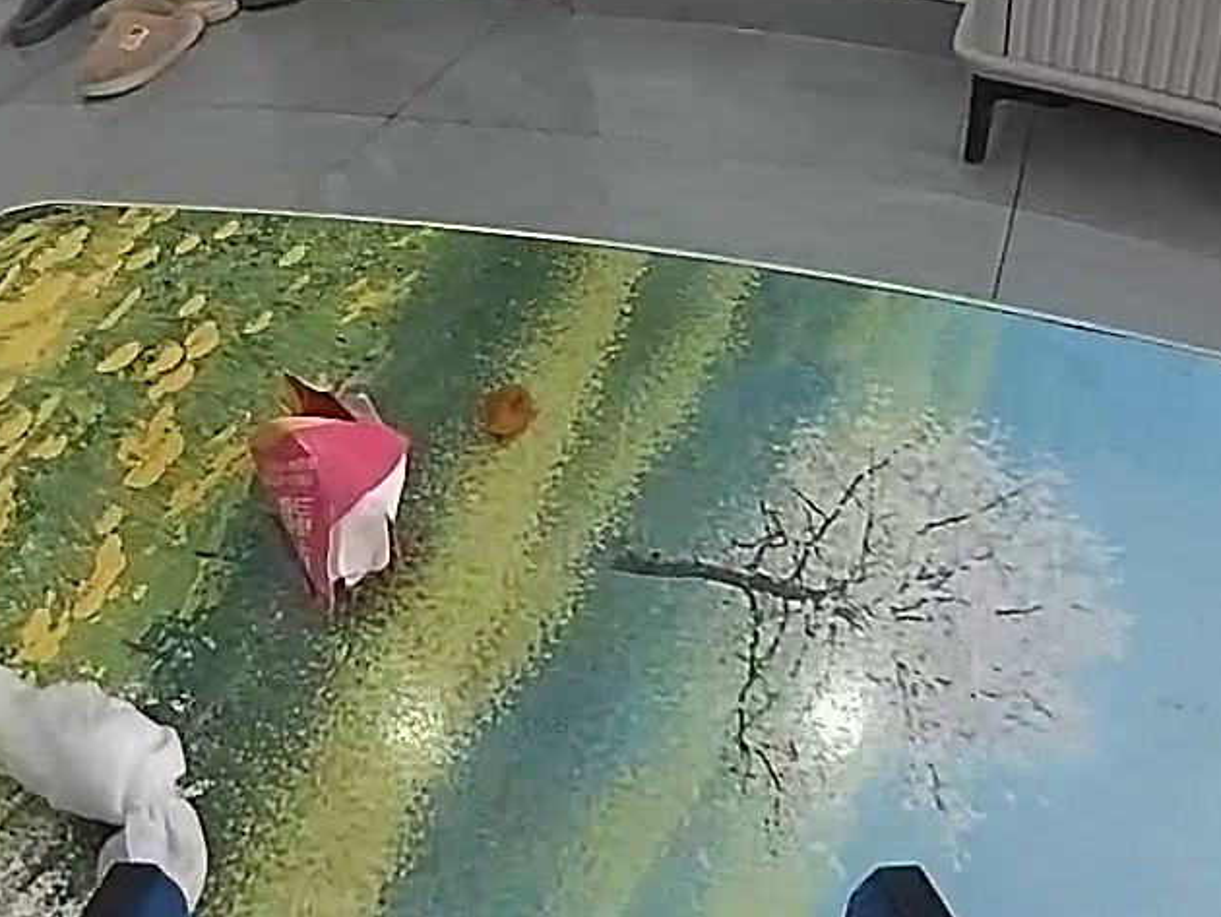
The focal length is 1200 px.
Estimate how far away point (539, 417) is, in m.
0.33
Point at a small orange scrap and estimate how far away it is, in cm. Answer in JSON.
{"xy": [510, 408], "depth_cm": 32.4}
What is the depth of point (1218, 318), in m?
1.03
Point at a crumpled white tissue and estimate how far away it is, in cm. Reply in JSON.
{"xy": [64, 737], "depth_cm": 24.1}
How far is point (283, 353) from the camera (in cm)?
36.0
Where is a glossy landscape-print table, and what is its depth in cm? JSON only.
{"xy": [1024, 782], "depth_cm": 23.2}
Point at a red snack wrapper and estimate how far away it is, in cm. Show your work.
Location: (330, 491)
Edges: (269, 511), (405, 444)
Span in the image = sqrt((405 - 269)**2 + (511 - 444)**2) = 152 px
Physical span ~ 3.7 cm
Depth = focal length * physical span / span in the image = 1200 * 3.7 / 152 = 29.2 cm
